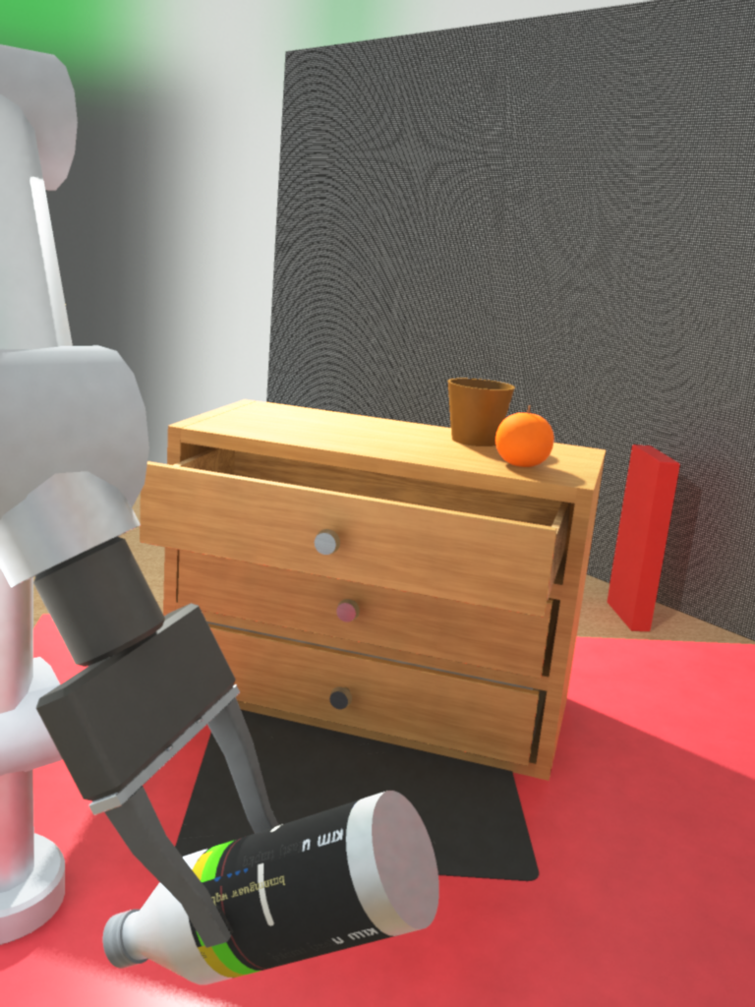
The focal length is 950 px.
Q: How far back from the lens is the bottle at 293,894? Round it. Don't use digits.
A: Forty-eight centimetres
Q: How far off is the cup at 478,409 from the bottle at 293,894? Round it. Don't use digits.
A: Eighty centimetres
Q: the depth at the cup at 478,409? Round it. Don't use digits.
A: One hundred twenty centimetres
